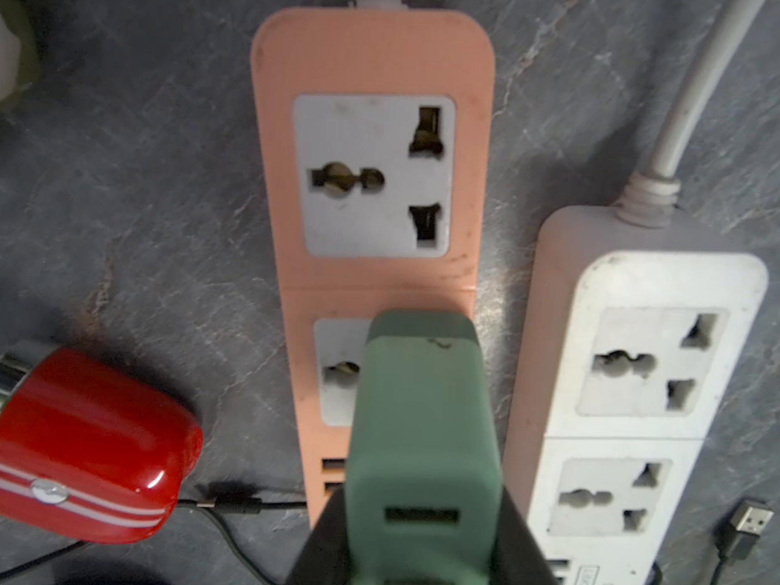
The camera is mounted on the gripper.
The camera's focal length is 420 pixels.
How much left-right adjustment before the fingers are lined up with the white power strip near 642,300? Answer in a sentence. For the fingers to line up with the white power strip near 642,300, the hand should shift 58 millimeters right.
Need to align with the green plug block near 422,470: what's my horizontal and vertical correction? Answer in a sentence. Lining up the fingers on the green plug block near 422,470 means moving them 2 millimeters right and 32 millimeters up.
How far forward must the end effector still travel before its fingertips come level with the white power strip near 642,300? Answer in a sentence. Projected onto the approach axis, the distance from the fingertips to the white power strip near 642,300 comes to 28 millimeters.
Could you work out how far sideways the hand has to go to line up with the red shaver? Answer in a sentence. The sideways correction needed to align the end effector with the red shaver is 99 millimeters left.
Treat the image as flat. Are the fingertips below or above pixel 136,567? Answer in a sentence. The fingertips appear above pixel 136,567 in the image.
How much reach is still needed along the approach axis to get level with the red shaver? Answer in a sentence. The approach depth from the fingertips to the red shaver is about 26 millimeters.
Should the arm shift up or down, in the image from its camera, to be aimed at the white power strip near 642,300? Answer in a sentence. In the wrist camera frame, the gripper points at the white power strip near 642,300 by going up.
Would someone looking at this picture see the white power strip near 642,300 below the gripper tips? No.
